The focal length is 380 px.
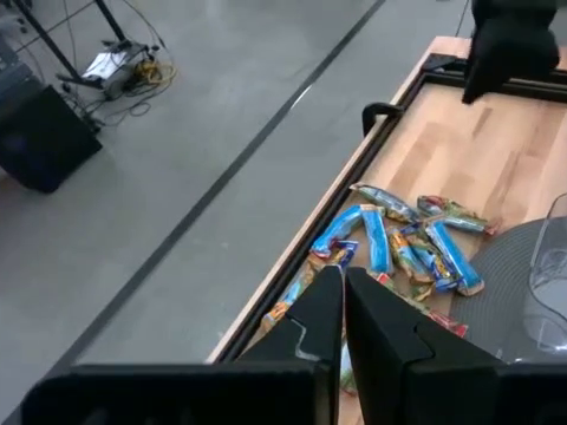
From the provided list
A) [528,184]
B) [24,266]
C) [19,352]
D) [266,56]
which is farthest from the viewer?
[266,56]

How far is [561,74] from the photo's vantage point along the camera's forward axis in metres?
0.691

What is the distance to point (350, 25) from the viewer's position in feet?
8.879

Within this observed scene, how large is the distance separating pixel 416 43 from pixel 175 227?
1826mm

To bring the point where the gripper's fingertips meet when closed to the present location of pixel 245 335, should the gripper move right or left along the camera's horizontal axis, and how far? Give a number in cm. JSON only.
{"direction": "left", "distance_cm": 7.2}

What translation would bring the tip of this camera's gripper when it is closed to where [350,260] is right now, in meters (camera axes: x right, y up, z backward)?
(0.086, -0.053, -0.472)

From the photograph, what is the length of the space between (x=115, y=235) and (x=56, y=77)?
6.005ft

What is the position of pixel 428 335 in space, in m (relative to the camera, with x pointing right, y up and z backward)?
(0.025, -0.021, -0.065)

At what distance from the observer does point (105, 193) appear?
7.578 ft

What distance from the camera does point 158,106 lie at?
2.730 meters

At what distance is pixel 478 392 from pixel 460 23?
9.378ft

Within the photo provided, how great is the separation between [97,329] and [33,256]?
0.743m

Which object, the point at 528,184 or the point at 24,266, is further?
the point at 24,266

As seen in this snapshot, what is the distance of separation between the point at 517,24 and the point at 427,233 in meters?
0.329

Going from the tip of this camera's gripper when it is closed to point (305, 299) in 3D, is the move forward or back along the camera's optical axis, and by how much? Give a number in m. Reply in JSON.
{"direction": "back", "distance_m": 0.026}

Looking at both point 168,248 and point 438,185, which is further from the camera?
point 168,248

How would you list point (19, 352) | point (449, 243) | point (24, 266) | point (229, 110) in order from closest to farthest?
point (449, 243) < point (19, 352) < point (24, 266) < point (229, 110)

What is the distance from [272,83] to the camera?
2524mm

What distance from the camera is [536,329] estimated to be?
1.492 feet

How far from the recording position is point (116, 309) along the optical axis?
5.768ft

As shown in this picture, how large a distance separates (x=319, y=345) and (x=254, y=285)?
1586 mm

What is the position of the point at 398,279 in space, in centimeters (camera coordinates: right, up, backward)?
(16.9, -9.7, -54.8)

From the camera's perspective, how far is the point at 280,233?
1747mm

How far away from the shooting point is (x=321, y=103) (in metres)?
2.253

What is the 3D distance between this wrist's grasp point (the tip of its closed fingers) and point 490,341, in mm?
453

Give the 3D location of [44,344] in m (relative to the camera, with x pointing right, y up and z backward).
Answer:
(-1.065, -0.589, -1.756)
